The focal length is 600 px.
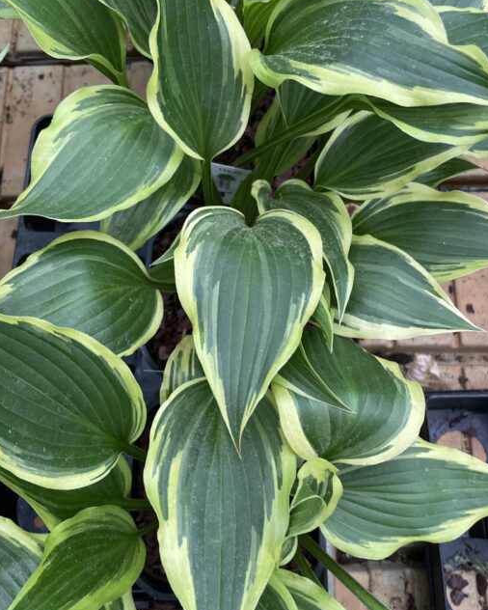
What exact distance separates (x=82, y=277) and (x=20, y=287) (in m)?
0.06

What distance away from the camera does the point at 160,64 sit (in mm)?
532

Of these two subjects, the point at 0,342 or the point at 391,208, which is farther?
the point at 391,208

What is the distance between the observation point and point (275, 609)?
54 centimetres

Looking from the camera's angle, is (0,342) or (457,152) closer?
(0,342)

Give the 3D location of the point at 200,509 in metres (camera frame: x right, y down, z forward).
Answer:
(-0.04, 0.17, 0.50)

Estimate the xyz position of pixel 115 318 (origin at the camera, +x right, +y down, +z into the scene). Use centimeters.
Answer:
(-14, 1, 63)

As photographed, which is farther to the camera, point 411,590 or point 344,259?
point 411,590

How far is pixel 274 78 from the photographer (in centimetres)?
52

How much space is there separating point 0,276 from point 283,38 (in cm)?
63

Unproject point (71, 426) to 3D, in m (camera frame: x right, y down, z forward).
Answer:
(-0.16, 0.11, 0.54)

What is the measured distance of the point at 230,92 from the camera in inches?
23.3

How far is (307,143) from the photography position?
811mm

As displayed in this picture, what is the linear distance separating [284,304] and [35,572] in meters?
0.30

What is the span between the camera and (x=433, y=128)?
53 centimetres

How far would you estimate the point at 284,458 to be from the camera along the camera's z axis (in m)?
0.56

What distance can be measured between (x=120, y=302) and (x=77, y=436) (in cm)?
16

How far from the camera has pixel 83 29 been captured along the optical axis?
66 centimetres

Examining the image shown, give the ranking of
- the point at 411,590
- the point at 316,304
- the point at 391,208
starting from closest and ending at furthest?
the point at 316,304, the point at 391,208, the point at 411,590

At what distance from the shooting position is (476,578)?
0.86m

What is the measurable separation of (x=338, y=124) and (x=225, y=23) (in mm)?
217

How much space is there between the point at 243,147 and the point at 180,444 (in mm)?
616

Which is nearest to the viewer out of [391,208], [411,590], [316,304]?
[316,304]
